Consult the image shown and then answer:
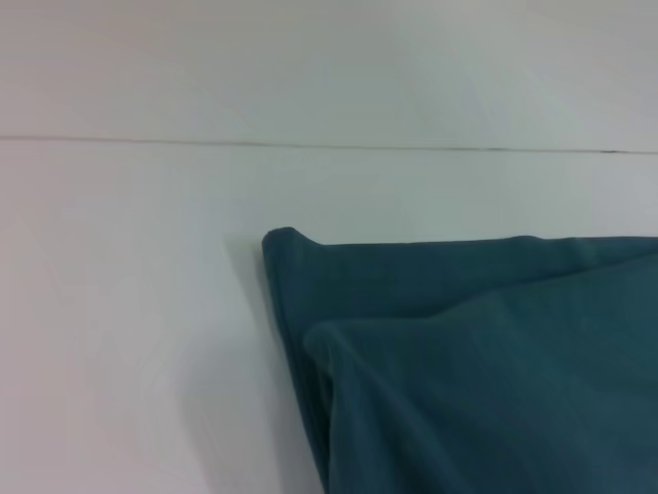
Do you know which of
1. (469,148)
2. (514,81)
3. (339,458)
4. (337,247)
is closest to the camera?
(339,458)

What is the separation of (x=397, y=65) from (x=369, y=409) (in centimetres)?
32.5

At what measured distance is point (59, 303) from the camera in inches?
9.52

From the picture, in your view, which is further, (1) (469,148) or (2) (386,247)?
(1) (469,148)

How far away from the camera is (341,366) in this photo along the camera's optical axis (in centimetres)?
21.0

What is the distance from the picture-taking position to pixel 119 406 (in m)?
0.220

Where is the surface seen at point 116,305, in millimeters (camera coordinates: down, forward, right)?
(21, 249, -81)

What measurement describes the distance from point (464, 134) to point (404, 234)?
0.416 feet

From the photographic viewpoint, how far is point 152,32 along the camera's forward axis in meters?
0.394

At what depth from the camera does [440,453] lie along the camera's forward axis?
200 millimetres

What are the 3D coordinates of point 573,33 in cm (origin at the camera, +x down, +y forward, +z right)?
(-21.6, 62.7, 24.8)

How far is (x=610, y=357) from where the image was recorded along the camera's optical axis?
11.01 inches

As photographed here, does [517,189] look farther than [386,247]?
Yes

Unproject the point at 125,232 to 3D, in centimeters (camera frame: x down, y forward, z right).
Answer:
(-0.8, 27.6, -8.6)

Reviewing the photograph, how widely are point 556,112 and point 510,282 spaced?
0.221m

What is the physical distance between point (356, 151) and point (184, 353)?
0.178 metres

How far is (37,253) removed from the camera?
25.4 cm

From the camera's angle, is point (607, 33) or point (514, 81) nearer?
point (514, 81)

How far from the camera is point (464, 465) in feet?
0.658

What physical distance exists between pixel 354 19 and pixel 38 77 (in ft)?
0.841

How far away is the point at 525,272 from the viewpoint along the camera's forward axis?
1.104 ft

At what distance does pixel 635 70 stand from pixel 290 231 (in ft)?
1.580

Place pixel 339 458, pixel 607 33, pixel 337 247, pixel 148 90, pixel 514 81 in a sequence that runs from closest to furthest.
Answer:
pixel 339 458 < pixel 337 247 < pixel 148 90 < pixel 514 81 < pixel 607 33
